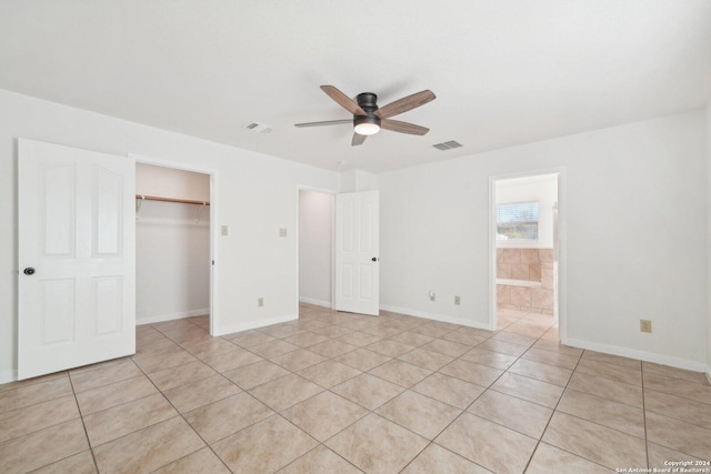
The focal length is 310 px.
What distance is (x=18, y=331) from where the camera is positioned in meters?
2.64

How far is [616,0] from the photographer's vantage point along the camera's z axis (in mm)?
1656

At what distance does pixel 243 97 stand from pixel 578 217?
381 cm

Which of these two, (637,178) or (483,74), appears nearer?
(483,74)

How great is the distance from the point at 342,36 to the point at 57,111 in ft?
9.41

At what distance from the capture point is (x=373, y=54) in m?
2.11

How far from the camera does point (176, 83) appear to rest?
2.52 meters

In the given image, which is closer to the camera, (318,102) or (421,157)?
(318,102)

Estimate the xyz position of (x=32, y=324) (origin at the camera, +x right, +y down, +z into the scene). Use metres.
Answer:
(-2.80, 0.76, 2.69)

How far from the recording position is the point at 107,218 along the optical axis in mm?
3078

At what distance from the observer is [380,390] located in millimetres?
2527

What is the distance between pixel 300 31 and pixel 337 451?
2.50 meters

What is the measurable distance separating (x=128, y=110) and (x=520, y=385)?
4394mm

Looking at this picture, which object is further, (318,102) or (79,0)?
(318,102)

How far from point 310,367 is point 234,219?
7.45 ft

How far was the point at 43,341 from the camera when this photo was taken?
2.74 m

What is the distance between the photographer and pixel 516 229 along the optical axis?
6.13 metres

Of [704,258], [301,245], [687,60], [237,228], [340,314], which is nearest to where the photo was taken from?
[687,60]

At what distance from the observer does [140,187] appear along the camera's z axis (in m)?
4.48

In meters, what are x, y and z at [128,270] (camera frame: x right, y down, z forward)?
(-2.35, 0.34, 3.21)

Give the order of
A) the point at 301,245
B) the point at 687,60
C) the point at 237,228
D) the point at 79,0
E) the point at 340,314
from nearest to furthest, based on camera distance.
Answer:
the point at 79,0 → the point at 687,60 → the point at 237,228 → the point at 340,314 → the point at 301,245

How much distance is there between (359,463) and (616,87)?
3365 millimetres

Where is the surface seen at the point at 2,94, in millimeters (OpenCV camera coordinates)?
(-2991, -1206, 2635)
